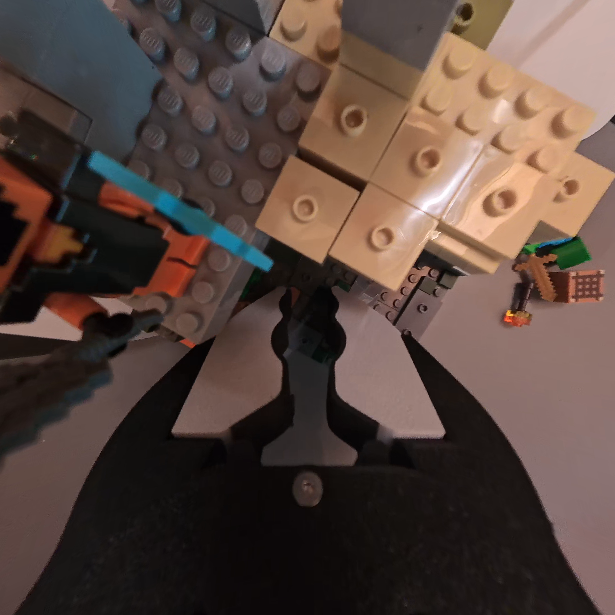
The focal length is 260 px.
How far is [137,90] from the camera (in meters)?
0.055

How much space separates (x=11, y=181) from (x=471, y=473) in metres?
0.098

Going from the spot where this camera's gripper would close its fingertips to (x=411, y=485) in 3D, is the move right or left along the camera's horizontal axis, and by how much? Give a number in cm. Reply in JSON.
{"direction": "right", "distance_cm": 2.0}

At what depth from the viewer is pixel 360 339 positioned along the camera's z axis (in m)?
0.092

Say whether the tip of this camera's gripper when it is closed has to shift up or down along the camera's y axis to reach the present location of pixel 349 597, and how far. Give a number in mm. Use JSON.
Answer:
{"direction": "down", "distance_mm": 51}

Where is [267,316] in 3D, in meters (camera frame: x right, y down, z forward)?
(-0.016, 0.004, 0.104)

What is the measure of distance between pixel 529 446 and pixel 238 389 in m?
0.182

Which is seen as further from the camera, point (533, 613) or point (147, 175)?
point (147, 175)

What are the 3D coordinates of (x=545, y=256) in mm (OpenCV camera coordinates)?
(123, -26, 133)

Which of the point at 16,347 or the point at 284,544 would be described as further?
the point at 16,347

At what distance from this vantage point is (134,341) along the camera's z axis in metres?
0.164

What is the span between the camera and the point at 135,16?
54 millimetres

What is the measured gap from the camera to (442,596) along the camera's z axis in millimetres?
38

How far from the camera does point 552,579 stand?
4.2 cm

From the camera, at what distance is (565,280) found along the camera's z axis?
0.131 m

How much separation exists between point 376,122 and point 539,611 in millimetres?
81

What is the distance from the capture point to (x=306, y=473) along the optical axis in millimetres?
52

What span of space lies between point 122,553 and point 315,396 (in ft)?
0.408

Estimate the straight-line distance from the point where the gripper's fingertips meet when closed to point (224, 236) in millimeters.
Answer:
99

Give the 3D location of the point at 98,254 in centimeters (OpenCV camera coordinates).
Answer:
(-4.1, -1.0, 5.0)

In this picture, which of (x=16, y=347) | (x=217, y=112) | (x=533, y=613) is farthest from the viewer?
(x=16, y=347)

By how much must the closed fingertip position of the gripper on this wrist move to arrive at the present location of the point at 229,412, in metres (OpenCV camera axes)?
(-0.021, 0.036, -0.077)

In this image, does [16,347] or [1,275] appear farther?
[16,347]

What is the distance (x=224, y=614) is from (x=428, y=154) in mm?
81

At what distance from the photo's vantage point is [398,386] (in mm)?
75

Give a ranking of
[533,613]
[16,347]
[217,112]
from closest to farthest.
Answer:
[533,613]
[217,112]
[16,347]
